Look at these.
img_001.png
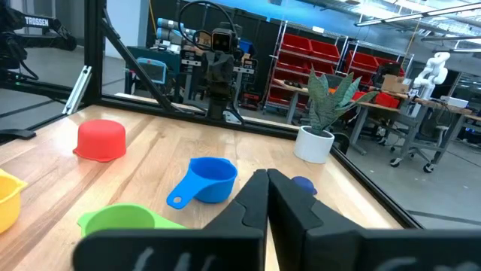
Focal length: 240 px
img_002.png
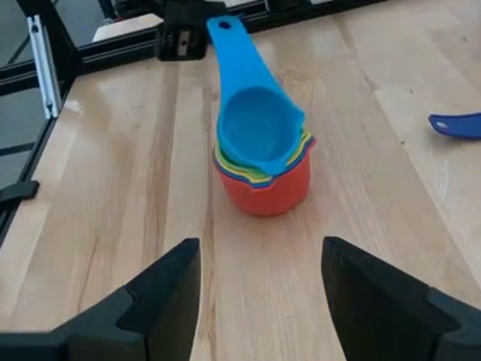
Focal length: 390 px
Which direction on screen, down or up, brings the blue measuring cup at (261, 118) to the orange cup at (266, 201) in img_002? down
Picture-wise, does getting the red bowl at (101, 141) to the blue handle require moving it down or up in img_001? down
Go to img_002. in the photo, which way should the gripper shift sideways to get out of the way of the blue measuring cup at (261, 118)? left
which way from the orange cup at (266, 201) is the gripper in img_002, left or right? left
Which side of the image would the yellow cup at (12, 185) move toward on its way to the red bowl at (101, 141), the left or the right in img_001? right
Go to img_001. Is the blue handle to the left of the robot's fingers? yes
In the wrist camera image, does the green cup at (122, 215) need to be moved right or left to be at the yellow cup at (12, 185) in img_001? left
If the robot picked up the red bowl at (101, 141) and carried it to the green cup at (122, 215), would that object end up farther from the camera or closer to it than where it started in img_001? closer
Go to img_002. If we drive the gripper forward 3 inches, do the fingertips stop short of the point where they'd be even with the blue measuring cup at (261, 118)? yes
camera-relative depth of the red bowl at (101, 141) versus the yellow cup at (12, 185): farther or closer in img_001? farther
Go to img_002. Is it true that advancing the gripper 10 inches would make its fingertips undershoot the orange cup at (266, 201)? no
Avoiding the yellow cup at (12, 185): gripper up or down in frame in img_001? up
